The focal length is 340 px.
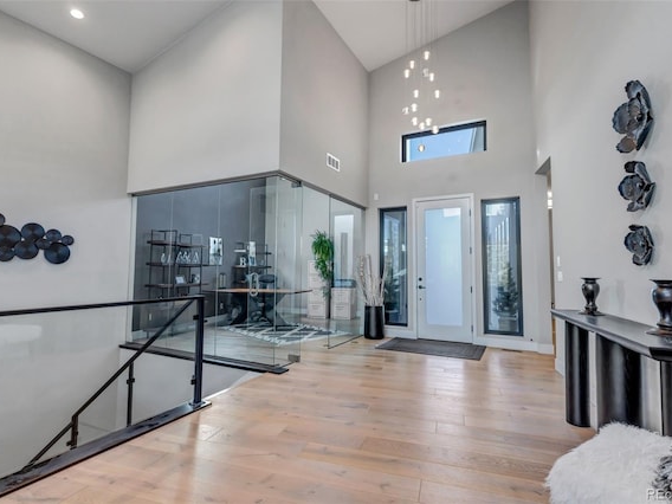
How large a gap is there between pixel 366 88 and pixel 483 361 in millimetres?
5206

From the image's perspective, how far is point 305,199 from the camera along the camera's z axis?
16.3 feet

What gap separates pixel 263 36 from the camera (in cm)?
411

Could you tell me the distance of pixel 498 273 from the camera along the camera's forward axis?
5.24 m

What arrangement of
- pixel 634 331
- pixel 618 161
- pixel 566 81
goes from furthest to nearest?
pixel 566 81, pixel 618 161, pixel 634 331

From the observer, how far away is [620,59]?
236cm

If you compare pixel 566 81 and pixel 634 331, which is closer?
pixel 634 331

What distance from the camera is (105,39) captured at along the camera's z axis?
15.9ft

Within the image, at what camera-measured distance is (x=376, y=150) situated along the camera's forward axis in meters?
6.34

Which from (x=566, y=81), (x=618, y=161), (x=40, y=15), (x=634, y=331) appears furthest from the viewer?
(x=40, y=15)

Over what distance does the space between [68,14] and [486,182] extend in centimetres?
624

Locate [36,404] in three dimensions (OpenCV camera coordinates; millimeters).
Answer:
(-3838, 1948, 4399)

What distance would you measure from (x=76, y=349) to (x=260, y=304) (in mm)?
2697

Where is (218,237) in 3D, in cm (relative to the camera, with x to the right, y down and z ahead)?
(-173, -22, 500)

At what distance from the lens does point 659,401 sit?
6.30 feet

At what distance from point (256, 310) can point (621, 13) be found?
4.70 metres

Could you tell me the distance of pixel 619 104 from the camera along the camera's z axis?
240cm

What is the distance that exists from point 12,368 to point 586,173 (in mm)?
6622

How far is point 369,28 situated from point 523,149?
310cm

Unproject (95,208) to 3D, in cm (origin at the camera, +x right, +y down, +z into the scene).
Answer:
(-363, -65, 515)

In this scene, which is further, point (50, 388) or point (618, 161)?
point (50, 388)

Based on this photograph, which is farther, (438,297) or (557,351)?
(438,297)

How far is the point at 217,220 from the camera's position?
4977mm
